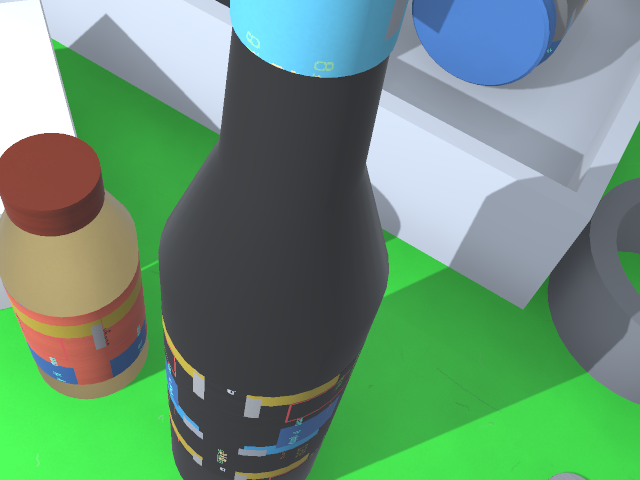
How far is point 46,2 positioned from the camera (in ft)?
1.306

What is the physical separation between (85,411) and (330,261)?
18.2 cm

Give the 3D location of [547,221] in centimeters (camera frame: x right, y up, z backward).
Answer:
(9.6, 0.8, -31.2)

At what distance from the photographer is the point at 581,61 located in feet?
1.538

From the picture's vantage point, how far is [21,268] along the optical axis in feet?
0.762

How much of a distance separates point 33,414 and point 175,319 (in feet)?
0.483

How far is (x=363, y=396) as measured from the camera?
32.2 cm

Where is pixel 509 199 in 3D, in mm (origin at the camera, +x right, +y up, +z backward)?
(81, 17, -315)

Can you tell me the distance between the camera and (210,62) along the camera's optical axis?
359mm

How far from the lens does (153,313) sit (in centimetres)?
33.1

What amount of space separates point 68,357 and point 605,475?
0.227 metres

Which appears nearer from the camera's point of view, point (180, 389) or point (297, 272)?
point (297, 272)

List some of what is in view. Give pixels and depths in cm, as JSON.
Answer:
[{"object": "bottle", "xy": [71, 267], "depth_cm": 23.2}]

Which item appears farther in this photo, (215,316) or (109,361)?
(109,361)

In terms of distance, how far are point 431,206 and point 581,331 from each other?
0.291 feet

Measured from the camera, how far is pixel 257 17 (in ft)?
0.383

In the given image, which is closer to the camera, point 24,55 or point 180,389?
point 180,389

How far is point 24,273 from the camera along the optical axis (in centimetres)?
23.3
